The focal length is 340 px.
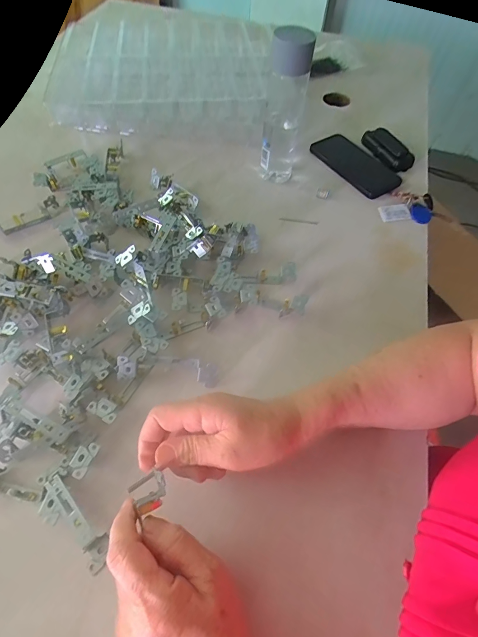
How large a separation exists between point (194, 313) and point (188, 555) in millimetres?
267

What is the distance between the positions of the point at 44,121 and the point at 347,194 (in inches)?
20.90

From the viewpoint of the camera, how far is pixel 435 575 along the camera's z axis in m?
0.222

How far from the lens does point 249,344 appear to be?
16.09 inches

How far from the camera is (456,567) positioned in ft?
0.706

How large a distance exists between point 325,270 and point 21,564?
1.534 ft

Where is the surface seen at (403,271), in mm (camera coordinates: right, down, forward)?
(234, -67, 489)

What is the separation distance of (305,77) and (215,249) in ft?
0.827

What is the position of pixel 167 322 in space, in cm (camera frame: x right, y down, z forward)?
(-9.3, 0.5, 44.9)

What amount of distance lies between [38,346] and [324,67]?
0.843m

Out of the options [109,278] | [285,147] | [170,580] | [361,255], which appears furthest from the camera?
[285,147]

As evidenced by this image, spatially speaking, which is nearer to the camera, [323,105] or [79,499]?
[79,499]

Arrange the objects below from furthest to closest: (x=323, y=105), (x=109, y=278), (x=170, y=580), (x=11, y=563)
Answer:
(x=323, y=105)
(x=109, y=278)
(x=11, y=563)
(x=170, y=580)

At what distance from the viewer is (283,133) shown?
536mm

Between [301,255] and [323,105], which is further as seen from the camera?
[323,105]

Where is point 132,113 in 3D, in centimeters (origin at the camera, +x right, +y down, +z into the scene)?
(-18.5, -35.7, 59.8)

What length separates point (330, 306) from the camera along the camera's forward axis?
0.458 meters

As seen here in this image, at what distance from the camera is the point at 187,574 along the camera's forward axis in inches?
9.68

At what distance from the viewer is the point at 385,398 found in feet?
1.077

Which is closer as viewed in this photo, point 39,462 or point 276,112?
point 39,462

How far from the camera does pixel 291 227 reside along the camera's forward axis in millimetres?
541

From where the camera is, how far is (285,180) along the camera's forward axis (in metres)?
0.608

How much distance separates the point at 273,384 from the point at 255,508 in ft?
0.411
